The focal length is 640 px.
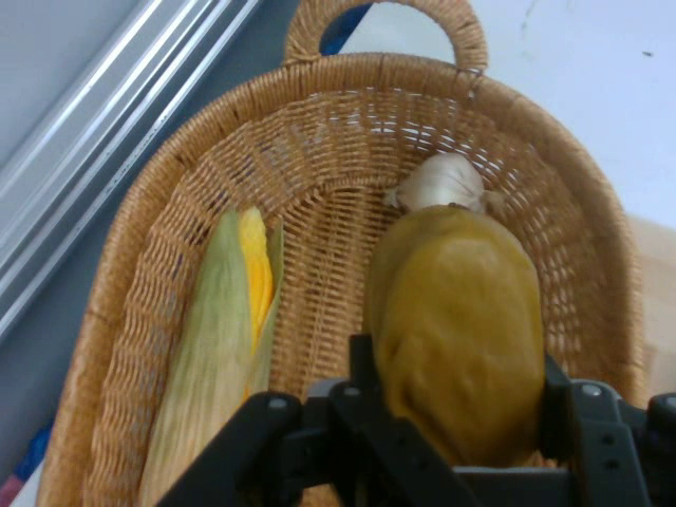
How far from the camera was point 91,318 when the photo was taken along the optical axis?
1.023ft

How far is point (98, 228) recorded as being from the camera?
460 millimetres

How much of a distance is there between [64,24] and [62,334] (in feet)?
0.702

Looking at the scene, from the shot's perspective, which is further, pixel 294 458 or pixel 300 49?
pixel 300 49

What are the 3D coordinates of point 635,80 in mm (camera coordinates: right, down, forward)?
(181, -105, 394)

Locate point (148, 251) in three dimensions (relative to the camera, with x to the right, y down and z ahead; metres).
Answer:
(-0.102, 0.000, 0.345)

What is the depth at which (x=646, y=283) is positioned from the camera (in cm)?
36.6

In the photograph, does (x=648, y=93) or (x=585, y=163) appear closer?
(x=585, y=163)

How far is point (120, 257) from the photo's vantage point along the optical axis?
32.9cm

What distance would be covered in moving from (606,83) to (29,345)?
0.418m

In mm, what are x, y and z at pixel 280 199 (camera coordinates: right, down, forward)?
(-35, -33, 387)

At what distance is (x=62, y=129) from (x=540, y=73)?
304mm

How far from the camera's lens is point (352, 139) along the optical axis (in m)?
0.376

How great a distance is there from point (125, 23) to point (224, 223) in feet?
0.543

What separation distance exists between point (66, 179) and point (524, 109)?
0.289 meters

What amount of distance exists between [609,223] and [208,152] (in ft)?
0.699

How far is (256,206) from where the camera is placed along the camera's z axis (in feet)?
1.246

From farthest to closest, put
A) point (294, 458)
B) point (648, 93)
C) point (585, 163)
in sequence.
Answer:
point (648, 93) → point (585, 163) → point (294, 458)

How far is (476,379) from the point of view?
0.140 metres

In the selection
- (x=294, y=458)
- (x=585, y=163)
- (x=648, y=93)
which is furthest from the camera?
(x=648, y=93)

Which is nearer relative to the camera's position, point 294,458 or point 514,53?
point 294,458

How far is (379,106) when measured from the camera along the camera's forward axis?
1.179 ft

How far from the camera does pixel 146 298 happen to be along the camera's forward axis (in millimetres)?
345
